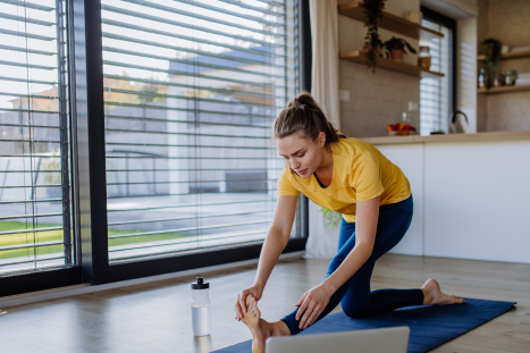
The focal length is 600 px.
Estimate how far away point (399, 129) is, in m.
4.457
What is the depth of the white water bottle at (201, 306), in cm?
213.9
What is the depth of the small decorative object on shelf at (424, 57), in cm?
532.0
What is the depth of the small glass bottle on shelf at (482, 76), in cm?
644.1
